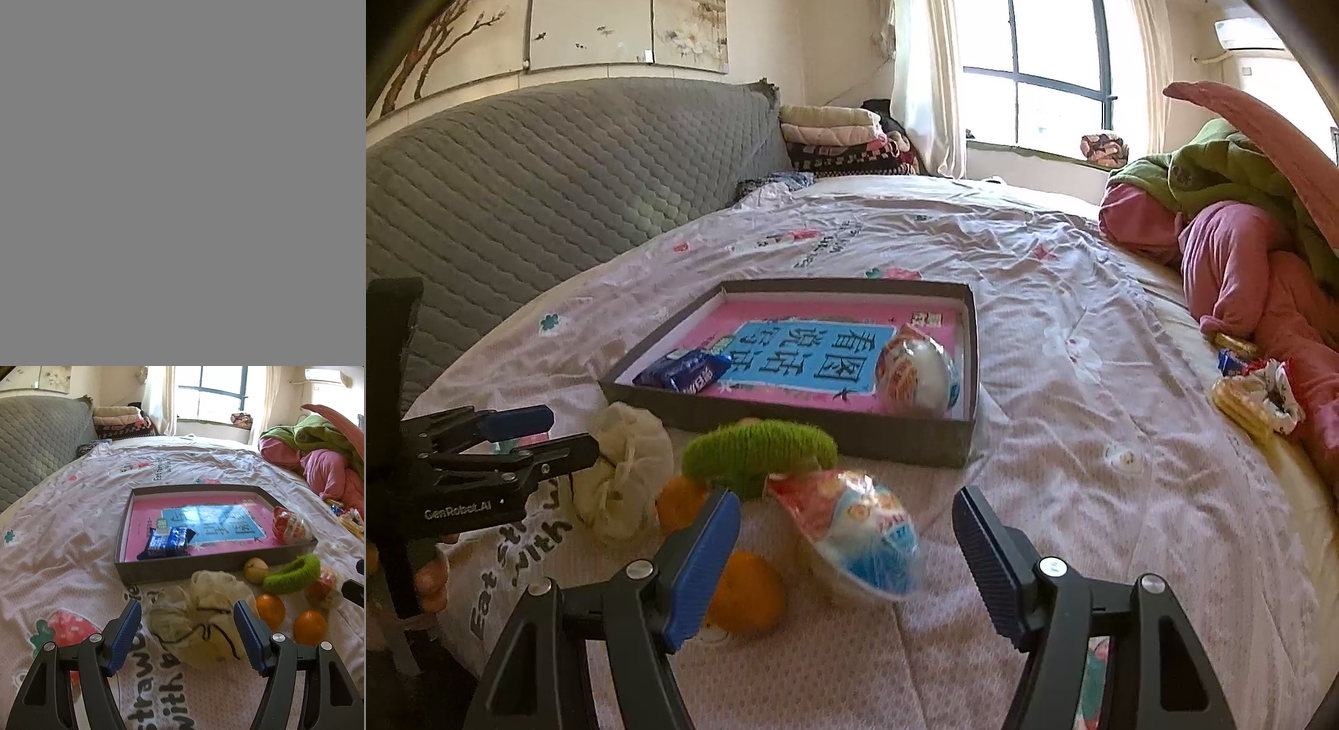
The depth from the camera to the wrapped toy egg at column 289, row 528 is 22.3cm.
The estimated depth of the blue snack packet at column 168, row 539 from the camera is 21.6cm.
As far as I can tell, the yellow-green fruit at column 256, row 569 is 18.8cm from the camera.
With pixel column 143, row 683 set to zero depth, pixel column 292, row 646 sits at -5.5cm.
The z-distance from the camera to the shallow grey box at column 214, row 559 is 19.6cm.
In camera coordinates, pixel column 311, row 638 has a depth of 12.2cm.
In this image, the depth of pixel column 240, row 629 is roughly 9.3cm.
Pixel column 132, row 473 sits 48.9cm from the camera.
